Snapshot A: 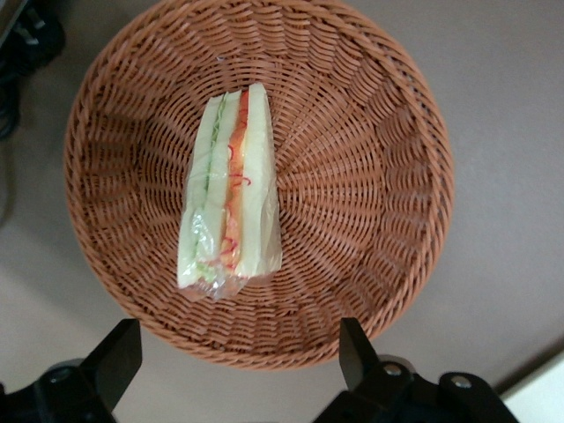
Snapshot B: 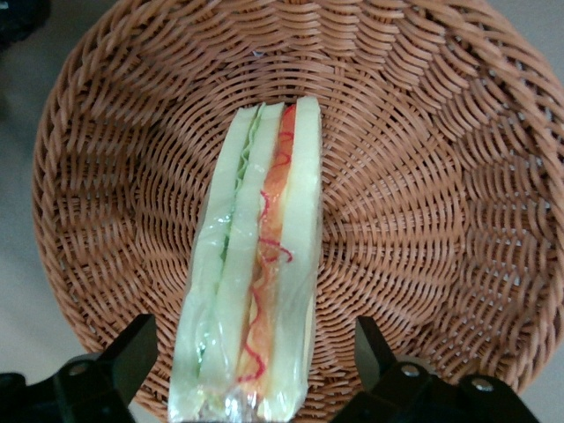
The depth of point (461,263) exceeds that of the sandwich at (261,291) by 78 mm.
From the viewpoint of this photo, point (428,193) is 195 mm away.
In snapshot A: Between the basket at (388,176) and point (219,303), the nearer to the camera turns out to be the basket at (388,176).
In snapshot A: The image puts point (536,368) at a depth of 321 mm.
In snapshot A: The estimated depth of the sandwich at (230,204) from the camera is 202 mm.
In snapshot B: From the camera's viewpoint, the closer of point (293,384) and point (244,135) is point (293,384).
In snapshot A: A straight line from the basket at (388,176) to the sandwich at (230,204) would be 140 mm long.
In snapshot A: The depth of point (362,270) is 296 mm.
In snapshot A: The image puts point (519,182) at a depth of 280 mm.
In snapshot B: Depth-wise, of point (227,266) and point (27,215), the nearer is point (227,266).
